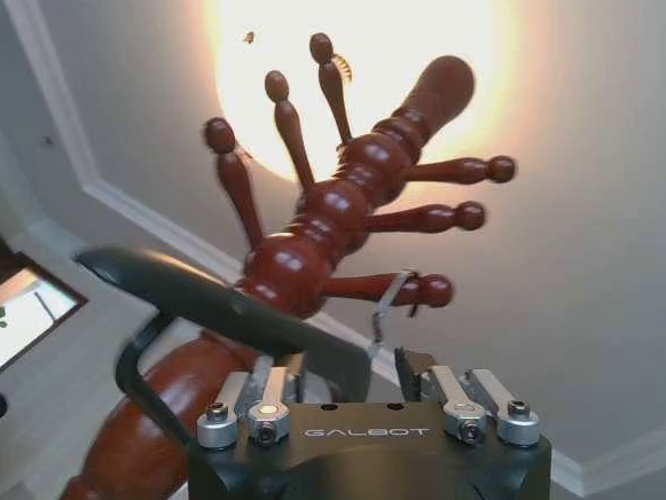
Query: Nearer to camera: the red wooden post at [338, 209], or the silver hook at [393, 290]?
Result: silver hook
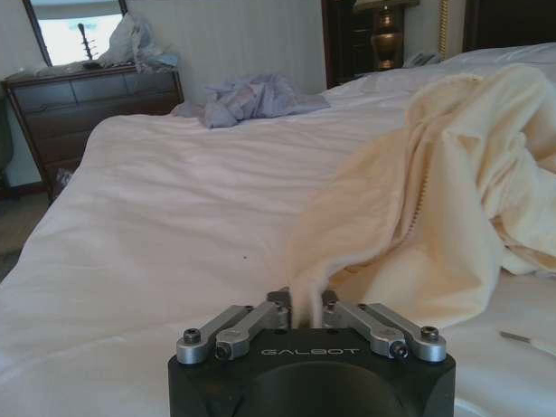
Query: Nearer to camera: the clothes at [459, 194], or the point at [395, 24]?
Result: clothes at [459, 194]
